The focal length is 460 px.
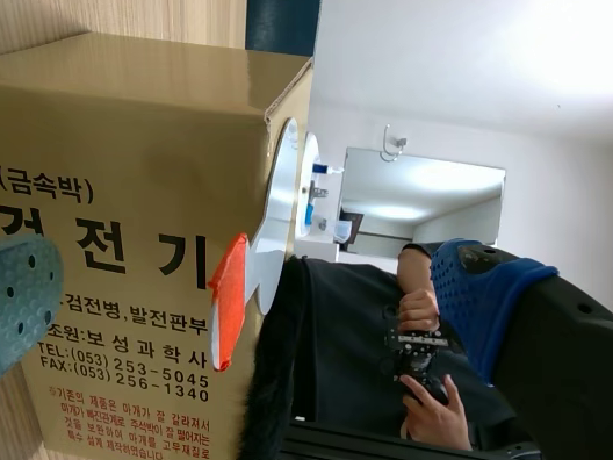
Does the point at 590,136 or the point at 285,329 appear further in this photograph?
the point at 590,136

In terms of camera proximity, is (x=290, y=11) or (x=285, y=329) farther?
(x=290, y=11)

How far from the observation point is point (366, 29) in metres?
1.97

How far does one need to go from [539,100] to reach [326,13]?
119.0cm

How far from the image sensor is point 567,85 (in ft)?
6.97

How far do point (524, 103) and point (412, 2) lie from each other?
98.3 centimetres

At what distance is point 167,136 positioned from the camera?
4.93 inches

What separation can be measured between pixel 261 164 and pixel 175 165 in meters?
0.03

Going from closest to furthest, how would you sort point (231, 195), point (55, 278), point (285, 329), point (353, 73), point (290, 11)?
point (55, 278), point (231, 195), point (285, 329), point (290, 11), point (353, 73)

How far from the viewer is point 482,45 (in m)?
1.94

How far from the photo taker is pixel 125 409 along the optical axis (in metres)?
0.19

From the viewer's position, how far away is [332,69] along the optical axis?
238.1 centimetres

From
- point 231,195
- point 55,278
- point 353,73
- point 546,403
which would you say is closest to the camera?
point 546,403

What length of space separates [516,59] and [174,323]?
87.01 inches

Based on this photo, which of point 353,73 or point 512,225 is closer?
point 353,73

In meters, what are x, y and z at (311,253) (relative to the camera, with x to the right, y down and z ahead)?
(0.027, 0.133, 2.528)

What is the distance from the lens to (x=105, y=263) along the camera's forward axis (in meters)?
0.15

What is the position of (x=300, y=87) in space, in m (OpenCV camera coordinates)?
(-0.003, -0.054, 0.173)

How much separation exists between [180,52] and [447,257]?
14.0 cm

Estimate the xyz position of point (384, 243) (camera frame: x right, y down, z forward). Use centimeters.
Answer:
(52.1, 9.0, 306.5)

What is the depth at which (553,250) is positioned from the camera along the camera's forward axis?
8.791 feet

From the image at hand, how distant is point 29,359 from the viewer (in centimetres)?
18.1

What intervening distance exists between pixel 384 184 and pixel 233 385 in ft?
9.50
